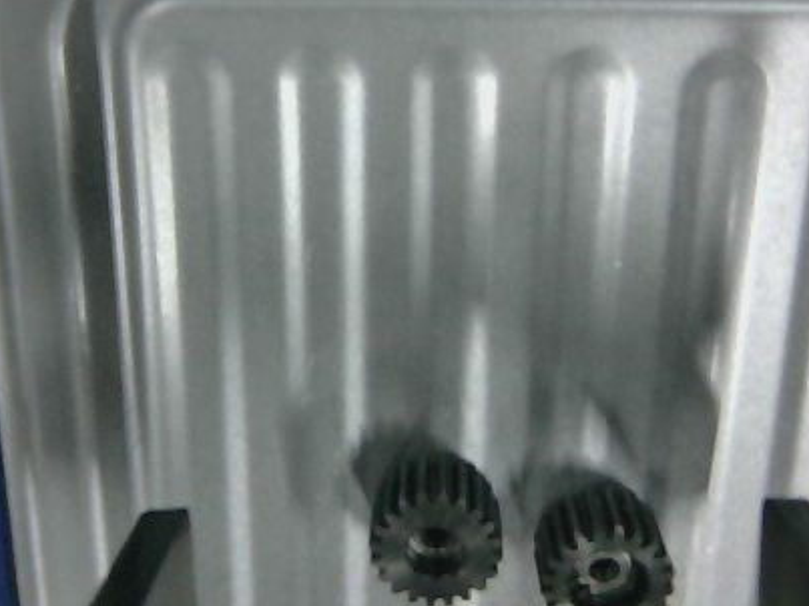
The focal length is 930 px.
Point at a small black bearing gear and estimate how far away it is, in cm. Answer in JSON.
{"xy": [605, 568], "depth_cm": 15.9}
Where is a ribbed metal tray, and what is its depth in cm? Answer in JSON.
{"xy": [627, 163], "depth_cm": 14.8}
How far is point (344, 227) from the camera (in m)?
0.152
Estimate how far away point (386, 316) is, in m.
0.156
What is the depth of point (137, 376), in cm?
16.0
